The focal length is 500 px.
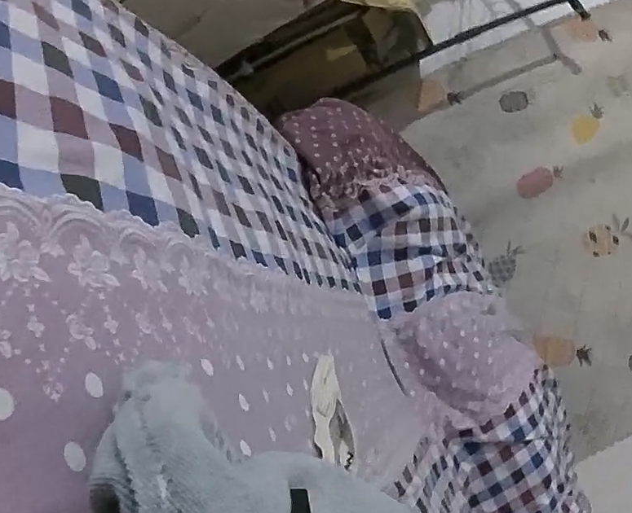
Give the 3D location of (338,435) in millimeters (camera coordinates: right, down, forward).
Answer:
(20, 151, 408)

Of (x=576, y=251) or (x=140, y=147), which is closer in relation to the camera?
(x=140, y=147)

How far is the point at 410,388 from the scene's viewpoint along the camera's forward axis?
0.779 meters

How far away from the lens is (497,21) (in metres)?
1.245

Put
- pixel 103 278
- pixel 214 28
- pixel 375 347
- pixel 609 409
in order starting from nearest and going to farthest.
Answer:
1. pixel 103 278
2. pixel 375 347
3. pixel 214 28
4. pixel 609 409

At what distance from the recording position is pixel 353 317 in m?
0.667

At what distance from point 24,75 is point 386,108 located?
135.2 cm

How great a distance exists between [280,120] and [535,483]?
815 mm

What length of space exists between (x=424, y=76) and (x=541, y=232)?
1.869 ft

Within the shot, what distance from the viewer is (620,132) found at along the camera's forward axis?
1268 millimetres

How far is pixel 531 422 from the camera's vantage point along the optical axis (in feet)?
2.674

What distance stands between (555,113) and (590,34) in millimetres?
348

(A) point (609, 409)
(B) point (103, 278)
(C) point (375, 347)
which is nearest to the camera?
(B) point (103, 278)

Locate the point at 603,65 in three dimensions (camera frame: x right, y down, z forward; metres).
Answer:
(0.884, -0.644, 1.301)

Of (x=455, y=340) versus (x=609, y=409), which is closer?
(x=455, y=340)

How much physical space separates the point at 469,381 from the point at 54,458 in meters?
0.775

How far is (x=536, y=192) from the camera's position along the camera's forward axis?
1.321m

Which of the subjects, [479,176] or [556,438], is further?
[479,176]

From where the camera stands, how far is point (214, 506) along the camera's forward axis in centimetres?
7.7

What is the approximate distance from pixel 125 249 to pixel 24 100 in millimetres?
91

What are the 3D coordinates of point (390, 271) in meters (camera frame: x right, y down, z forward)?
(0.127, 0.024, 0.857)

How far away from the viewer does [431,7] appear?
148.1 cm

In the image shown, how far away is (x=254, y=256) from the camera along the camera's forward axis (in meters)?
0.436
